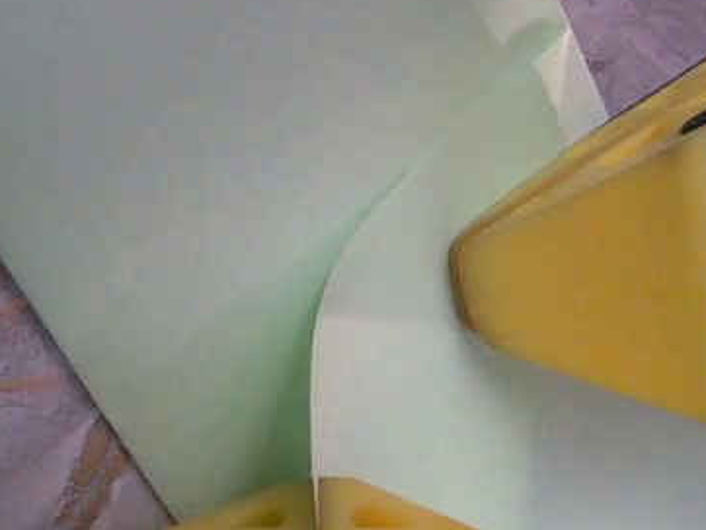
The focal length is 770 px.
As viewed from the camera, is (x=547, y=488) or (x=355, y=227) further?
(x=547, y=488)

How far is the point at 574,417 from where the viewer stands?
129 mm

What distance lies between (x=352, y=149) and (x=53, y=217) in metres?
0.04

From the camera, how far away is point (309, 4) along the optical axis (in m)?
0.10

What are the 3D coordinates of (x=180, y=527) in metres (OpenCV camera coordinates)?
(-0.018, 0.027, 0.078)

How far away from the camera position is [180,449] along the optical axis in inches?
3.39

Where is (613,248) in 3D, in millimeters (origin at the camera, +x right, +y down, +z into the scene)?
(30, -2, 91)

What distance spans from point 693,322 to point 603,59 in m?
0.07

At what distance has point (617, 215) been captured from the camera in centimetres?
9.0

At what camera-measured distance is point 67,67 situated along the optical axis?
0.258 ft

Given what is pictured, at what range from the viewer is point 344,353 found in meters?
0.10

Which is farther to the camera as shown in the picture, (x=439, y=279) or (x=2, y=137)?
(x=439, y=279)

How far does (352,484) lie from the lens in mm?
89

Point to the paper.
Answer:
(196,61)

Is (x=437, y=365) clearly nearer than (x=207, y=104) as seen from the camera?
No

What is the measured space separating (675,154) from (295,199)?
44 mm

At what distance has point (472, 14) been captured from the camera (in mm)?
116

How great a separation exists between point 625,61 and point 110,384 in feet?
0.35
